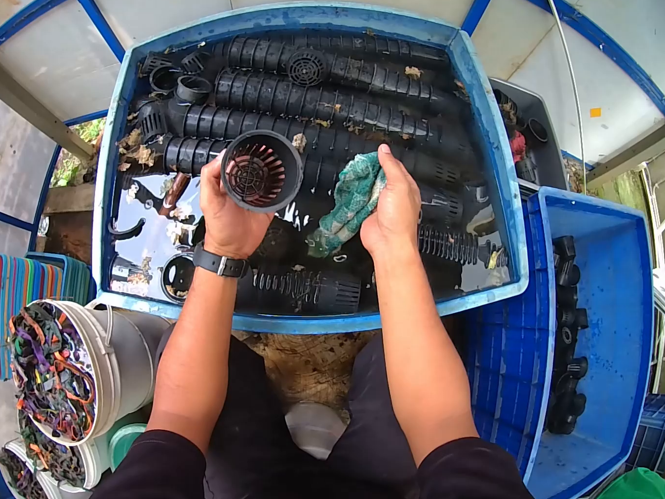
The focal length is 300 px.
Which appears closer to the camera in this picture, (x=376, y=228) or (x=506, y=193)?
(x=376, y=228)

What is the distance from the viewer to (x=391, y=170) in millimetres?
332

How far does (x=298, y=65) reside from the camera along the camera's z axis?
453 mm

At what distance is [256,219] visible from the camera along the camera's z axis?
13.91 inches

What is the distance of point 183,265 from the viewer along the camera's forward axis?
0.440 meters

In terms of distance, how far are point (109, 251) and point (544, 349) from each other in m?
0.840

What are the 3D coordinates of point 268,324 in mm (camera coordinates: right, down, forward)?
(-94, 111, 426)

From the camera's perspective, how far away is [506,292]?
0.464m

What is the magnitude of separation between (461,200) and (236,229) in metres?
0.403

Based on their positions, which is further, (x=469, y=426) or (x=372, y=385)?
(x=372, y=385)

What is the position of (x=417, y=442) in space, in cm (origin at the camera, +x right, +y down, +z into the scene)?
(11.0, 23.2, 29.9)

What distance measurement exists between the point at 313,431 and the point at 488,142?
0.737 meters

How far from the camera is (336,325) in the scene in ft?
1.433

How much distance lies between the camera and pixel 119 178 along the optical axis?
46.1 cm

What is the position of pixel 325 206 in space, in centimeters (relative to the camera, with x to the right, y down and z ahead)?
(-1.1, -7.0, 48.5)

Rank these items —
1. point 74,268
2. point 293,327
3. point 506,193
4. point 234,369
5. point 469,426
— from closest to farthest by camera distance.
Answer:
point 469,426 < point 234,369 < point 293,327 < point 506,193 < point 74,268

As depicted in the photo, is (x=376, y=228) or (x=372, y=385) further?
(x=372, y=385)

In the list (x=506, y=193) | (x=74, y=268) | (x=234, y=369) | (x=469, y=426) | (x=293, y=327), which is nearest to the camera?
(x=469, y=426)

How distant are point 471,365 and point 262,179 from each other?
74.6 centimetres

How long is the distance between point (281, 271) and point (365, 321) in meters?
0.154

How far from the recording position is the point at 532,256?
52.5 cm

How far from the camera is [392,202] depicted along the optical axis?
32.3 centimetres

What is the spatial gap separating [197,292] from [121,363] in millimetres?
355
